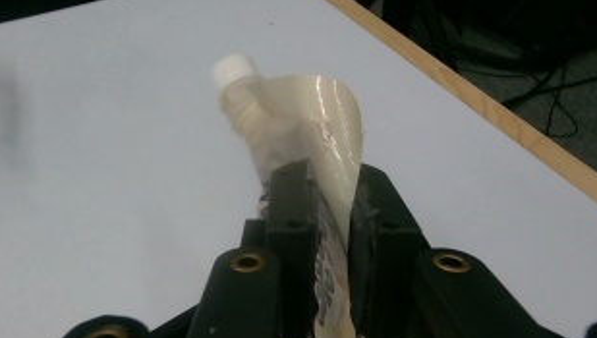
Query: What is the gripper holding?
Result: It is holding a pale, shiny pouch with a white cap.
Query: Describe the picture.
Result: A black two-fingered gripper holds a pale, shiny pouch with a white cap above a white table with a wooden edge, with cables on the floor behind.
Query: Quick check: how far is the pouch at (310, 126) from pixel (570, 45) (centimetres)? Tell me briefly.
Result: The distance separating the pouch at (310, 126) and pixel (570, 45) is roughly 167.7cm.
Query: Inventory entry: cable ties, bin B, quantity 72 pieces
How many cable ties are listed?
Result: The entry lists 72 pieces.
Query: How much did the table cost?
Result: Can't tell from the photo.
